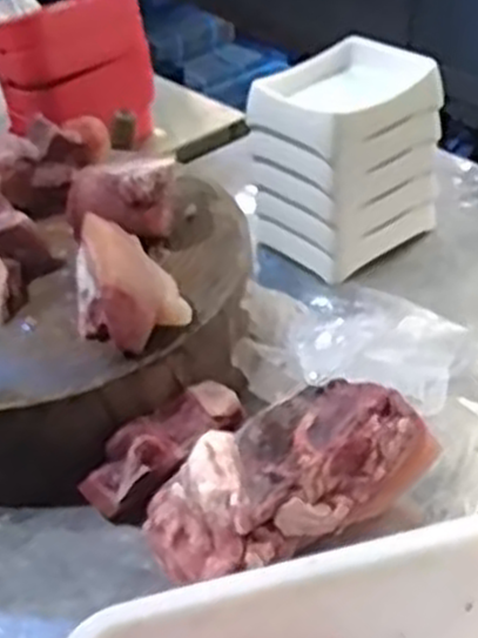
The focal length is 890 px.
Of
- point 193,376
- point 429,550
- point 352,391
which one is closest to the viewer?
point 429,550

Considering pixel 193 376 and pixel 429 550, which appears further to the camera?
pixel 193 376

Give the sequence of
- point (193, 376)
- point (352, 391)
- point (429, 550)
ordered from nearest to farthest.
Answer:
point (429, 550)
point (352, 391)
point (193, 376)

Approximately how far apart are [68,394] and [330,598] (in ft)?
0.819

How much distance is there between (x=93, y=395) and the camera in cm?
67.6

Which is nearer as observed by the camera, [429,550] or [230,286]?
[429,550]

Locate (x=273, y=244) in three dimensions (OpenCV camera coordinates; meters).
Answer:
(0.036, -0.080, 0.988)

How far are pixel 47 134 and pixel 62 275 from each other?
0.484ft

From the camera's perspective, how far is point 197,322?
0.712 m

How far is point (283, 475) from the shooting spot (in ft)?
2.032

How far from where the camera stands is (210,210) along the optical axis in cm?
86.0

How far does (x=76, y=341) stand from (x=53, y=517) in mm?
144

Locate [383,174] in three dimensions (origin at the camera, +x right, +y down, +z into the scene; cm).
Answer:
(13.6, -13.7, 86.9)

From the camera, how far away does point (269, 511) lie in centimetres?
60.7

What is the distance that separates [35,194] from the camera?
0.880 meters

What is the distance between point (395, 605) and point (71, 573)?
0.253 metres

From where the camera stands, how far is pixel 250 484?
24.44 inches

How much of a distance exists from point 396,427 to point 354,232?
0.932ft

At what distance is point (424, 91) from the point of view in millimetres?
872

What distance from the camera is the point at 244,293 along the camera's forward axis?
763mm

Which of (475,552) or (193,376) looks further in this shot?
(193,376)

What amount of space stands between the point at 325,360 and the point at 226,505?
0.147 m

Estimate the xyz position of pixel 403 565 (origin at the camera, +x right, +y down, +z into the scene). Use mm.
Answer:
(97, 147, 530)
